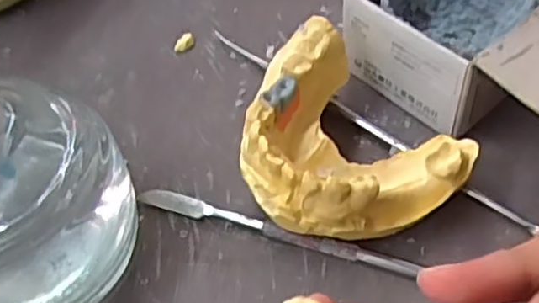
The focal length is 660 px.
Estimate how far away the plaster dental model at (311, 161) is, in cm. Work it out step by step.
Edges: (274, 54), (449, 199)
Real span ≈ 7.0 cm
Apparent span = √((449 − 274)² + (199 − 54)²) = 227 px
Depth = focal length × real span / apparent span = 660 × 7.0 / 227 = 20.4 cm
